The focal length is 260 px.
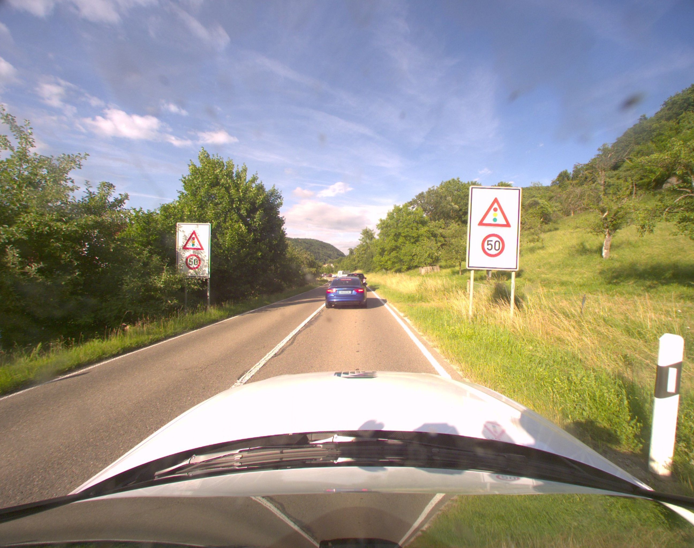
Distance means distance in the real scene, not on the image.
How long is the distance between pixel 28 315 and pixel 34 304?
473 millimetres

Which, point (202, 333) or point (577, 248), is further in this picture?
point (577, 248)

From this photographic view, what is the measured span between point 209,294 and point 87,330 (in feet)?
24.3

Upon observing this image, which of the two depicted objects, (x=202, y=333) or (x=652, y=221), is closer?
(x=202, y=333)

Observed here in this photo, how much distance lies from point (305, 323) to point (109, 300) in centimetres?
647

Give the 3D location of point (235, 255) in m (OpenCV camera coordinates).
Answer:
(-5.74, -0.81, 12.79)

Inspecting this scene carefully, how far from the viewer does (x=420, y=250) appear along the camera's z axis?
116 feet

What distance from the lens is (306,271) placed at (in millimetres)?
39617

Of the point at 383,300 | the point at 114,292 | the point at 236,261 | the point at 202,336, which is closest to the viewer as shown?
the point at 202,336

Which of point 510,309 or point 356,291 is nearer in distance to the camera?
point 510,309

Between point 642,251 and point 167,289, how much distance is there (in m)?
26.0

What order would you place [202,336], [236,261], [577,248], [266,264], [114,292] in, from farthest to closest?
[577,248], [266,264], [236,261], [114,292], [202,336]

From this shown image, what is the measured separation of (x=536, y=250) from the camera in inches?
1199

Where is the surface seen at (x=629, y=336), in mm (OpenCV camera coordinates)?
(5652, 1279, 5283)

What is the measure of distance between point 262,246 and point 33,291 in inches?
374

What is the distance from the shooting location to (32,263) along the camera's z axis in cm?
619

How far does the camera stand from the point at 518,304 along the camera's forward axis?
9.06m

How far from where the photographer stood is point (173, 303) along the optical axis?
887 cm

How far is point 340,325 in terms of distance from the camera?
24.8 feet

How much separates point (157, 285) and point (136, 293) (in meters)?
1.29

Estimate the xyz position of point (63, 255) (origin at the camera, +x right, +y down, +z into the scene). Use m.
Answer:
(-8.18, -0.47, 7.36)

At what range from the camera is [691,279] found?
10.5m

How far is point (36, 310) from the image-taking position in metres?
7.17
